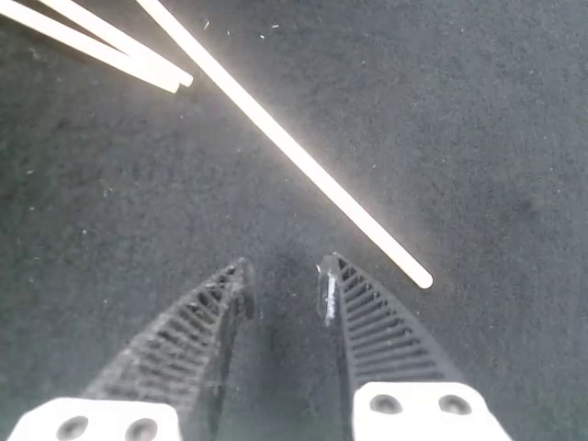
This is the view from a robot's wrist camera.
Find the real distance, not the image one, between the pale wooden chopstick at (x=284, y=144) and point (x=580, y=105).
Options: 0.077 m | 0.251 m | 0.043 m | 0.139 m
0.139 m
So how far is point (x=414, y=358) from point (x=292, y=96)?
Options: 0.057 m | 0.029 m | 0.112 m | 0.015 m
0.112 m
Compute the depth of point (x=414, y=358) in camera coordinates.
Options: 0.090 m | 0.047 m
0.090 m
So which is further, point (x=438, y=52) or point (x=111, y=396)?
Options: point (x=111, y=396) | point (x=438, y=52)
point (x=438, y=52)
Give me the range from the camera to the pale wooden chopstick at (x=284, y=144).
Options: 0.271 m | 0.161 m
0.161 m
From point (x=555, y=149), how far is point (x=438, y=52)?
Options: 0.066 m | 0.114 m
0.066 m
